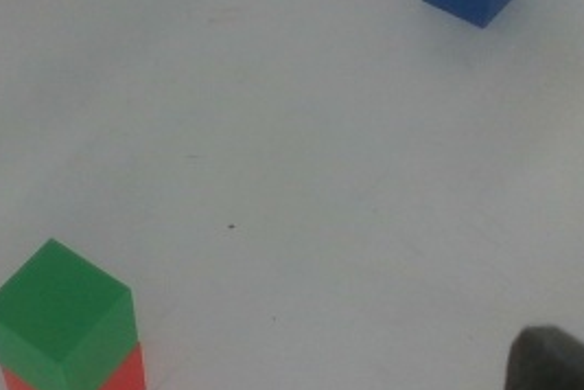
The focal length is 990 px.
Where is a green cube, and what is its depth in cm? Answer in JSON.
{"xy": [60, 314], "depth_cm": 43.5}
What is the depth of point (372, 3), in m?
0.742
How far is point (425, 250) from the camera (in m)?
0.591
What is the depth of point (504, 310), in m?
0.560
